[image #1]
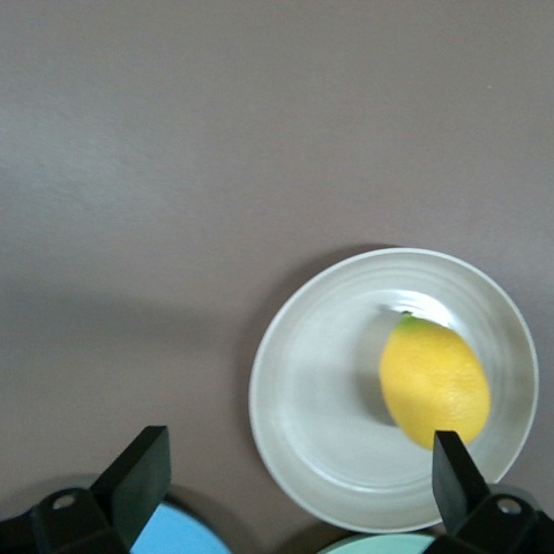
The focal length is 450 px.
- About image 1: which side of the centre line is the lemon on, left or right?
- Right.
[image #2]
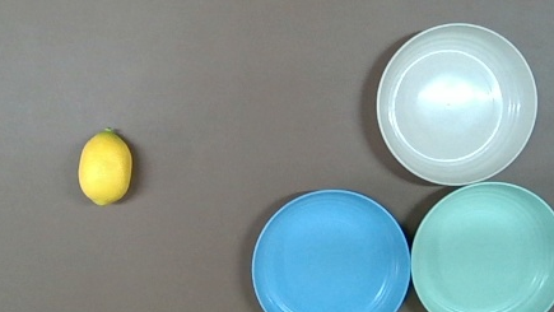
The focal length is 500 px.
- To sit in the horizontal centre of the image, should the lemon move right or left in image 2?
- Right.
